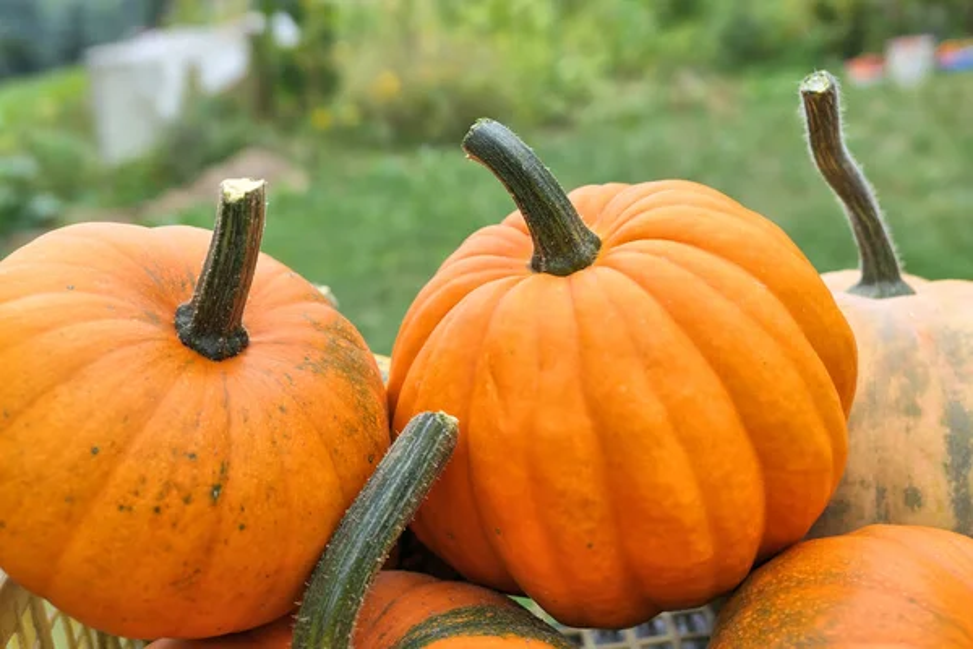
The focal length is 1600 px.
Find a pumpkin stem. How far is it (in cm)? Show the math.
Pixel: (850, 190)
Endpoints: (808, 75), (891, 296)
Size in pixels = √((891 - 808)² + (296 - 75)²) = 236 px
Actual size ≈ 12.7 cm
Depth = focal length × actual size / size in pixels = 1600 × 12.7 / 236 = 86.1 cm
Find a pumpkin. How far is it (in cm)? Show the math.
Pixel: (621, 393)
Endpoints: (490, 120), (704, 602)
Size in pixels = √((704 - 490)² + (602 - 120)²) = 527 px
Actual size ≈ 23.6 cm
Depth = focal length × actual size / size in pixels = 1600 × 23.6 / 527 = 71.7 cm
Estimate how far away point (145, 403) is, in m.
0.682
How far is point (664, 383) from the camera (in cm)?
70.0
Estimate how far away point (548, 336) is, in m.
0.708
